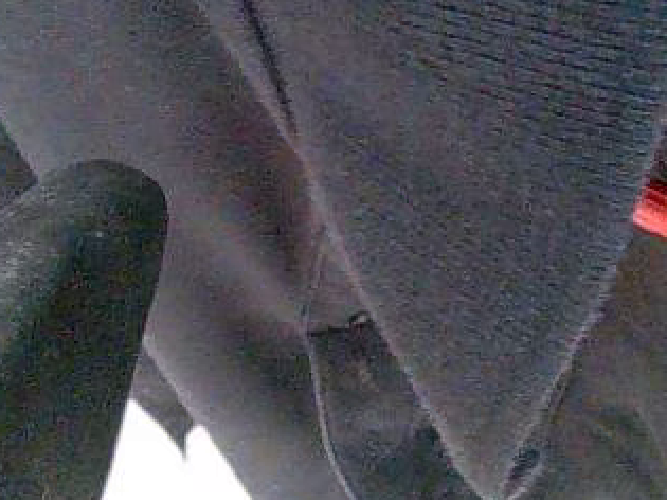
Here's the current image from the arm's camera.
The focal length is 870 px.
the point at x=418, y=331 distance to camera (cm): 11.7
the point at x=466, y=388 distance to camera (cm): 11.9
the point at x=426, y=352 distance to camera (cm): 11.9
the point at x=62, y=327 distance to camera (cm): 7.3
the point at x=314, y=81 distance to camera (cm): 9.7
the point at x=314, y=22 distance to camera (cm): 8.7
